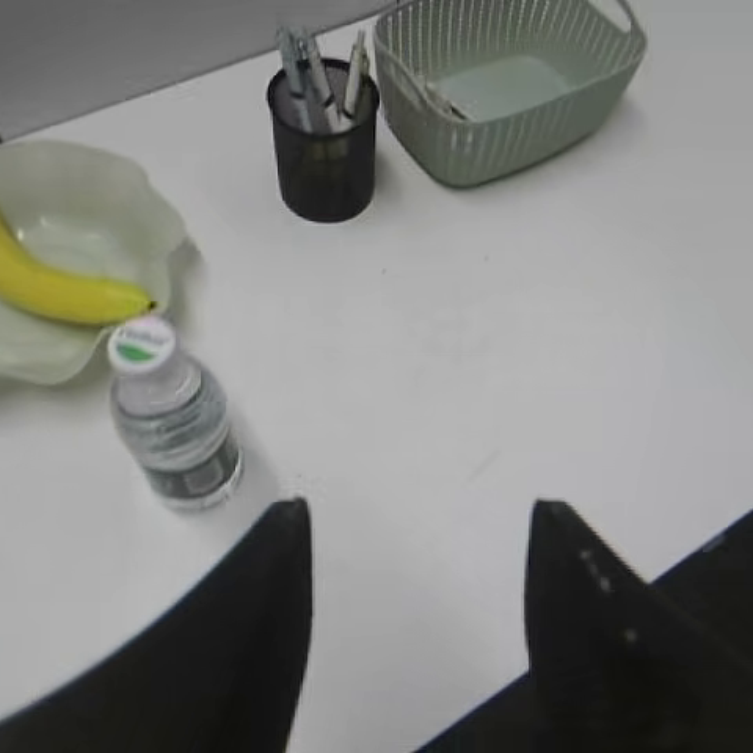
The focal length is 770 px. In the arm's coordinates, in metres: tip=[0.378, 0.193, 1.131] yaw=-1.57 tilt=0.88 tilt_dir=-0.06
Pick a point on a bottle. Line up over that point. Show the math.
Bottle: pixel (176, 414)
Where the gripper would land: (355, 729)
Error right in the picture ≈ -0.100 m
Error up in the picture ≈ 0.135 m
Picture right, in the arm's axes = (cos(yaw), sin(yaw)) = (cos(-1.57), sin(-1.57)) = (0.001, -1.000)
Picture up, in the arm's axes = (-sin(yaw), cos(yaw)) = (1.000, 0.001)
Move = error right × picture right + error up × picture up = -0.100 × (0.001, -1.000) + 0.135 × (1.000, 0.001) = (0.135, 0.100) m
Target = tip + move = (0.378, 0.193) + (0.135, 0.100) = (0.513, 0.293) m
Length of the move = √(0.135² + 0.100²) = 0.168 m
Lined up already (within 0.02 m)? 0.168 ≥ 0.02, so no
